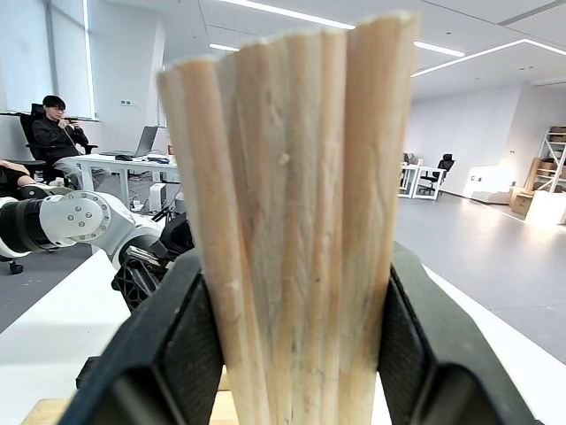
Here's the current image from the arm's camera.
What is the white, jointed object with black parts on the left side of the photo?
It is a robot arm.
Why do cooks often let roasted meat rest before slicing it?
Resting helps the meat keep more of its juices when it is cut.
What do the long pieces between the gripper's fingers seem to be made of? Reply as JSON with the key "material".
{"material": "wood"}
Work out how far the leg at column 292, row 222 is from the camera's viewpoint. (in centimeters)
6.2 cm
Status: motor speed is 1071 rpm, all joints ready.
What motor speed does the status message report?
1071 rpm
For this image, determine the depth of the surface at column 236, row 57. (in centimeters)
5.7 cm
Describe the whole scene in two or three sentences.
A dark gripper is holding a bundle of pale wooden sticks upright above a white table. Behind it is a bright, open office with white desks, a grey floor and strip lights on the ceiling. A white robot arm is on the left, and a person in dark clothes is sitting in a chair farther back.
